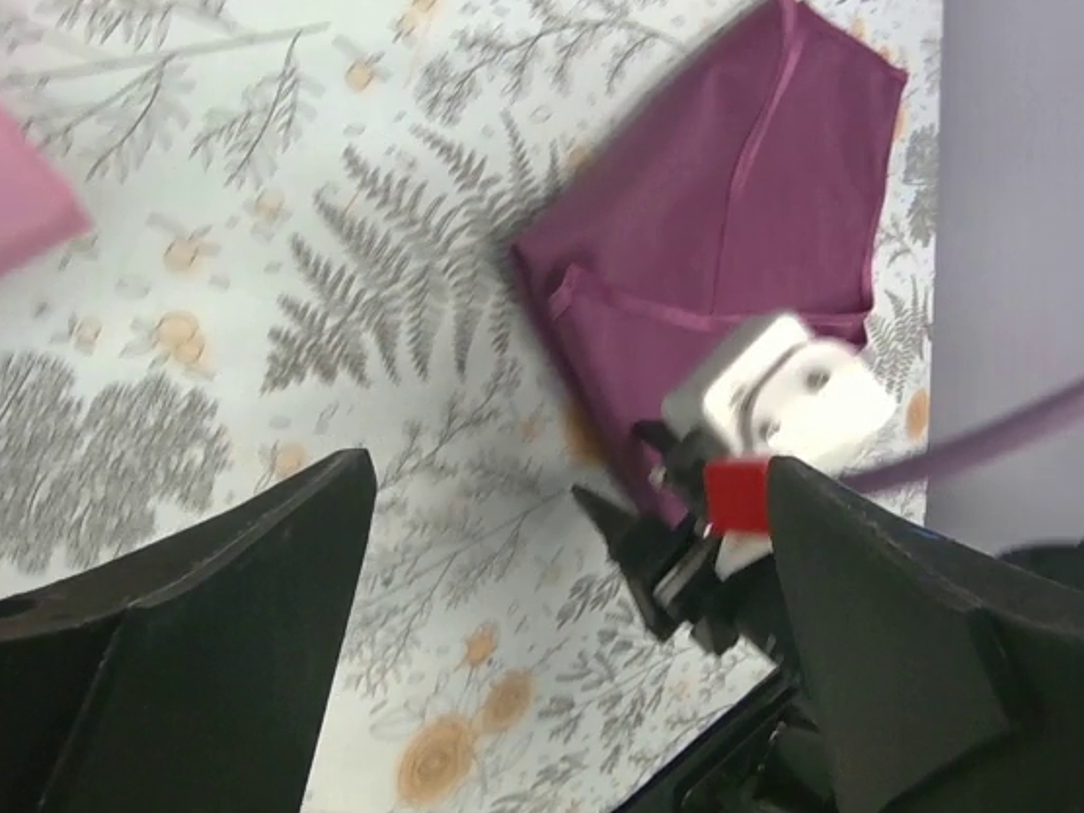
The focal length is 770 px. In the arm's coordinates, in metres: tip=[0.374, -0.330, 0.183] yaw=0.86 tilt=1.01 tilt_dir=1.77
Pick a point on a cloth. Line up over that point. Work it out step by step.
Cloth: at (730, 207)
Going straight down, the gripper lands at: (250, 383)
Gap right in the image ≈ 0.251 m
Gap up in the image ≈ 0.072 m
Image right, in the arm's axes = (cos(yaw), sin(yaw)) = (cos(0.86), sin(0.86)) = (0.652, 0.758)
Image up, in the arm's axes = (-sin(yaw), cos(yaw)) = (-0.758, 0.652)
Move = gap right × image right + gap up × image up = 0.251 × (0.652, 0.758) + 0.072 × (-0.758, 0.652) = (0.109, 0.237) m
Goal = tip + move = (0.374, -0.330) + (0.109, 0.237) = (0.483, -0.093) m
Length of the move = √(0.109² + 0.237²) = 0.261 m
Lined up before moving (within 0.02 m)? 0.261 ≥ 0.02, so no
